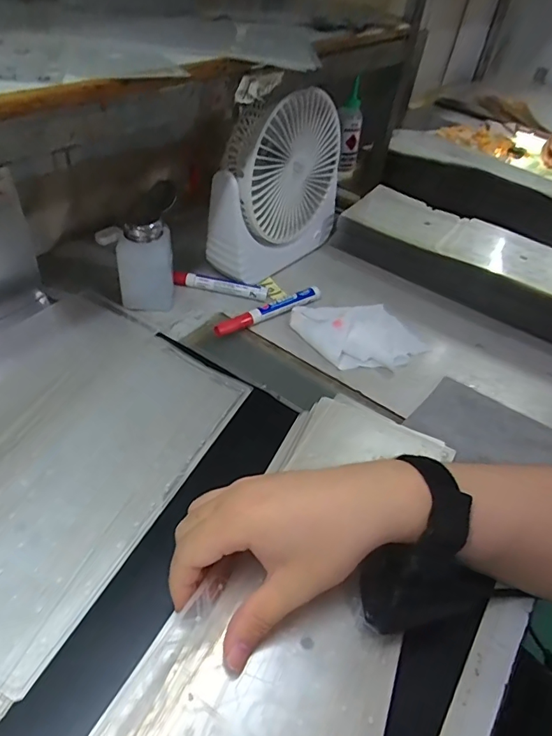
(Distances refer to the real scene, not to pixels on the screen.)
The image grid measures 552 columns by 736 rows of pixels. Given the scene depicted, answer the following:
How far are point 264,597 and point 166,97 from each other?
1.089 feet

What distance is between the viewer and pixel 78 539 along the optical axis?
32.7 cm

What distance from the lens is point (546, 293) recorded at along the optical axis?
20.79 inches

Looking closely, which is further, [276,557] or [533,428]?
[533,428]

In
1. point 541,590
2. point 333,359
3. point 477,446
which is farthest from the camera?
point 333,359

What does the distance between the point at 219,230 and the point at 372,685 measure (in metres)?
0.449

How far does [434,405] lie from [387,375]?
0.058 m

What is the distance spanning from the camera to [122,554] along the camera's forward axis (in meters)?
0.327

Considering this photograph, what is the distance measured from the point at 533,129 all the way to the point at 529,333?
1386 mm

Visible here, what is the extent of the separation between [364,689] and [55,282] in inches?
19.93

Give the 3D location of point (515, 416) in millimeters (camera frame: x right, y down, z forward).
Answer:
(235, 47, 459)

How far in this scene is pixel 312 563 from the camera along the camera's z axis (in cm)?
25.6

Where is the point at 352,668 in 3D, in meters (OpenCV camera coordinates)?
(0.045, 0.175, 0.273)

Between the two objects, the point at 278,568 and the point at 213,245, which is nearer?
the point at 278,568

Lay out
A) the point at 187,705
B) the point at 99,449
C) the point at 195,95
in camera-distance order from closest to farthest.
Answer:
the point at 187,705 < the point at 195,95 < the point at 99,449

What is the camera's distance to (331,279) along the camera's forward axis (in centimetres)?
62.4

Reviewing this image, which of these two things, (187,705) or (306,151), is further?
(306,151)

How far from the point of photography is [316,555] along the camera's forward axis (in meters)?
0.255

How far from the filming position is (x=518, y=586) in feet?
1.040

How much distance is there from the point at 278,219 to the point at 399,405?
26.2 centimetres

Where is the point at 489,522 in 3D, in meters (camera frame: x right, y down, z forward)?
(0.129, 0.094, 0.284)

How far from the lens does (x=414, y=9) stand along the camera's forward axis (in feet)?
1.758

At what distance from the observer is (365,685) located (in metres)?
0.268
